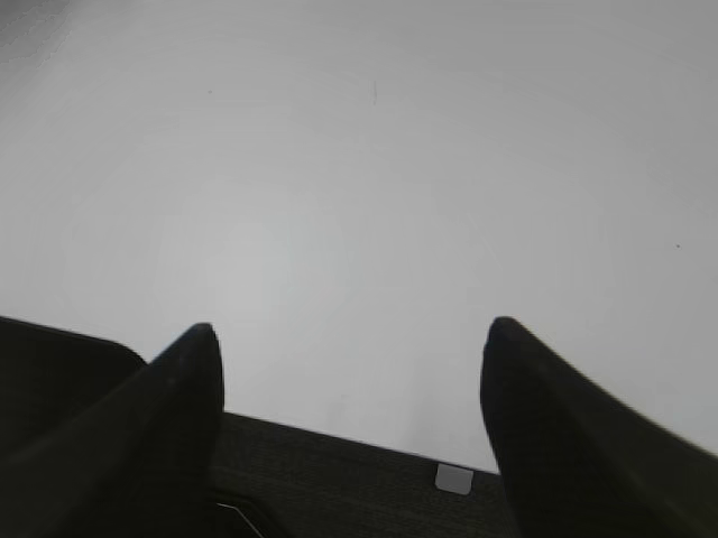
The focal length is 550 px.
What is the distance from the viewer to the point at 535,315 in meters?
0.33

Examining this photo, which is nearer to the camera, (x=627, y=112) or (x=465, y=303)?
(x=465, y=303)

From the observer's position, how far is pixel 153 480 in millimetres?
83

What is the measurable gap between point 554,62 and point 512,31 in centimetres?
4.0

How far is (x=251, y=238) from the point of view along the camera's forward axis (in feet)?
1.14

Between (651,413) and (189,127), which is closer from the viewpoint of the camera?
(651,413)

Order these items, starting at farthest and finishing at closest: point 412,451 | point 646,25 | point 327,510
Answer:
point 327,510 → point 646,25 → point 412,451

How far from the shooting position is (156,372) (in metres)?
0.09

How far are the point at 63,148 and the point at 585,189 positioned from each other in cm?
34.6

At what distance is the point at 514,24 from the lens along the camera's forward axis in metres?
0.42

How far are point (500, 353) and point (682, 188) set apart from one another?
0.32 metres

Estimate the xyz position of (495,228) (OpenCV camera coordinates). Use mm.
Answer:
(85, -13, 351)

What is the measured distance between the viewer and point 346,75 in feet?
1.31

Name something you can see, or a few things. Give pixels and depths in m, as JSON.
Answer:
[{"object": "bare white desk", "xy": [359, 169], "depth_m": 0.367}]

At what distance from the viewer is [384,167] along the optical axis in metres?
0.37

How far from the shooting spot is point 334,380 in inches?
12.28

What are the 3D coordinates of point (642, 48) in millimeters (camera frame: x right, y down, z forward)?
(208, -148, 411)

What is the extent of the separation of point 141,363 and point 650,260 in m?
0.31
